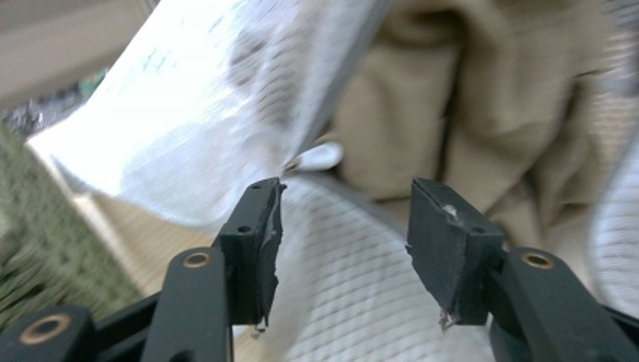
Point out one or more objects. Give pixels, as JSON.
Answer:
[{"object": "tan garment", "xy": [469, 98]}, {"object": "mesh", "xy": [187, 113]}]

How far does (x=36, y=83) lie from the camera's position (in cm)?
115.6

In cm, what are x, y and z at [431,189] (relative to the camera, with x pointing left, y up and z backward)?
(-3.1, -0.2, -8.9)

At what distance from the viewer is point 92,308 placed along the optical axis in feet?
0.400

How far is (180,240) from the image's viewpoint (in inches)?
9.53

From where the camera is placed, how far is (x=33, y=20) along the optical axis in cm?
107.1

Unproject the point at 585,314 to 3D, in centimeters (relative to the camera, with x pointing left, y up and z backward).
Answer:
(-4.1, -2.0, -5.0)

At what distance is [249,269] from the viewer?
2.87 inches

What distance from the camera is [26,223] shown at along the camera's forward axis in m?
0.117

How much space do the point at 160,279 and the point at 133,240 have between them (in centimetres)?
4.8

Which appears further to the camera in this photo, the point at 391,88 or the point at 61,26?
the point at 61,26

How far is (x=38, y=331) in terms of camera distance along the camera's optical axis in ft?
0.172

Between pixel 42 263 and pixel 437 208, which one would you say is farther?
pixel 42 263

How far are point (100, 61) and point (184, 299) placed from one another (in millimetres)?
1547

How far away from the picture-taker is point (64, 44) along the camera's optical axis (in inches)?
45.48

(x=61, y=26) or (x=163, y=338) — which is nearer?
(x=163, y=338)

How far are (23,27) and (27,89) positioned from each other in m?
0.206
